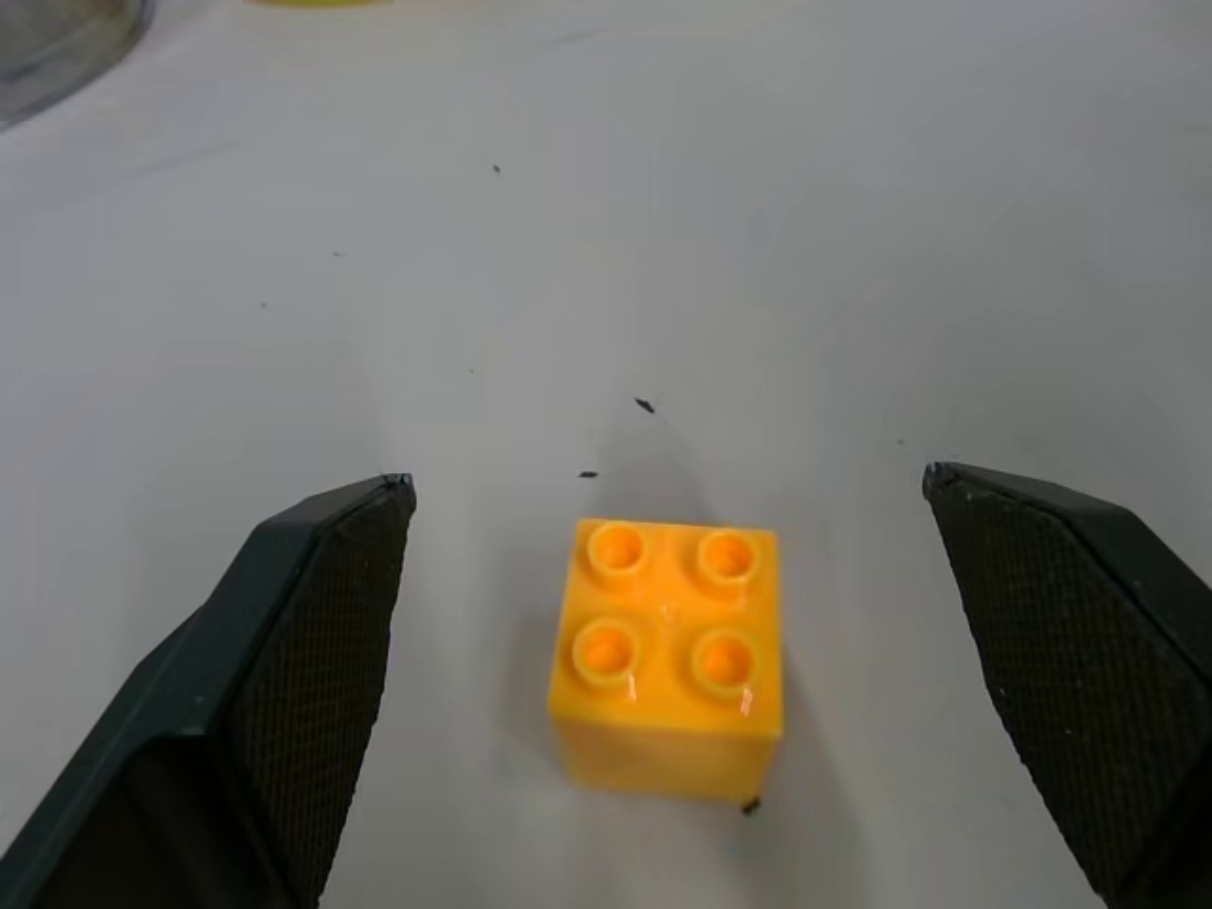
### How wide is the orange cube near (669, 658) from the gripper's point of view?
approx. 3.4 centimeters

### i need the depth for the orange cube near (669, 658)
approx. 11.2 centimeters

